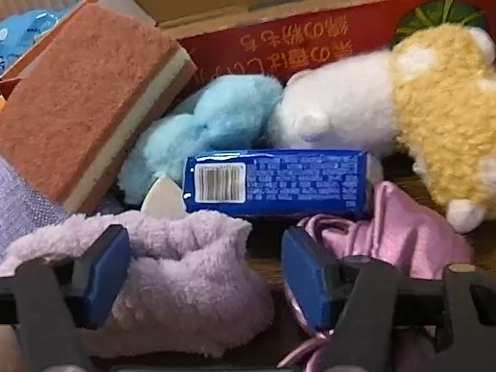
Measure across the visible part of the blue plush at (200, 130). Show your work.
Real size ≈ 8.7 cm
Opposite edges: (120, 171), (282, 88)
Size in the image = √((282 − 120)² + (171 − 88)²) = 182 px
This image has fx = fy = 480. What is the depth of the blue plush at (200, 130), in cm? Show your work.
Depth = focal length × real size ÷ size in the image = 480 × 8.7 ÷ 182 = 22.9 cm
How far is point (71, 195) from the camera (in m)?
0.211
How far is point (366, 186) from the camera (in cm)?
16.7
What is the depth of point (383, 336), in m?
0.067
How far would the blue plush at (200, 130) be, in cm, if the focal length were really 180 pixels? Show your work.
Depth = focal length × real size ÷ size in the image = 180 × 8.7 ÷ 182 = 8.6 cm
